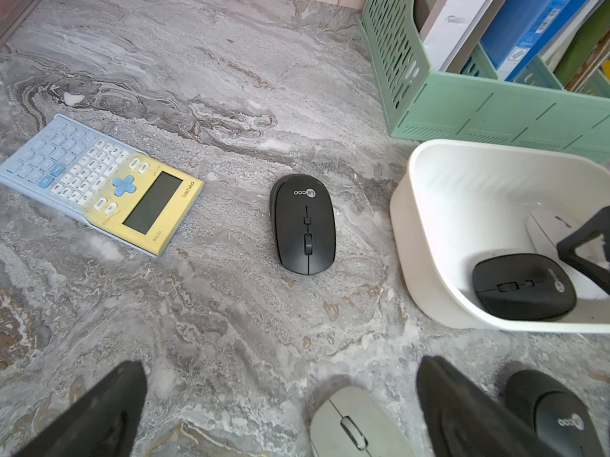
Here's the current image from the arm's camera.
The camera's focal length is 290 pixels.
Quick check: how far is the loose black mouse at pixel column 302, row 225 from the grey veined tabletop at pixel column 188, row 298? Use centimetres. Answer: 11.0 cm
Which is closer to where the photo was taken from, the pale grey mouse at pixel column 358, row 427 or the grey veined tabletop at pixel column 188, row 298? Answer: the pale grey mouse
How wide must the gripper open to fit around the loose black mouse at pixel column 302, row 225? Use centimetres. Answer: 5.7 cm
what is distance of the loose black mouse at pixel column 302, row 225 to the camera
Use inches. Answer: 10.1 in
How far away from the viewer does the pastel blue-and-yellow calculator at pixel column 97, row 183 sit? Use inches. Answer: 10.1 in
